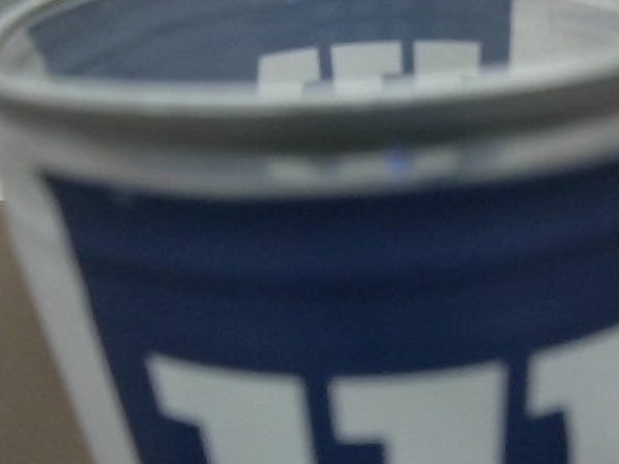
1. What's the distance from my viewpoint to the spot at 5,164 in centimetres? Format: JSON
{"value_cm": 15.5}
2. What depth would a depth sensor at the camera report for the spot at 455,401 in centimetres? Format: JSON
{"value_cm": 14.8}
3. Camera distance of the spot at 285,157 in centimetres? Format: JSON
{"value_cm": 12.6}
